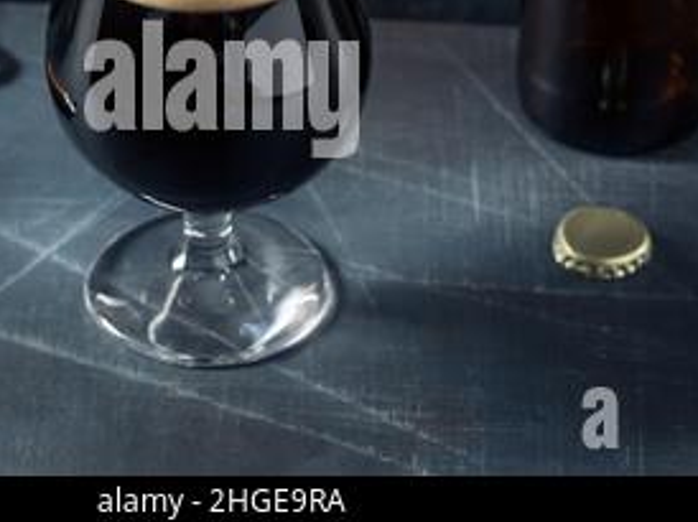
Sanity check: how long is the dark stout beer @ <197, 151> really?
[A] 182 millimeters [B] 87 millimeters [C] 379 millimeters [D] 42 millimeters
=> [B]
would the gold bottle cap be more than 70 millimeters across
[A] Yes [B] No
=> [B]
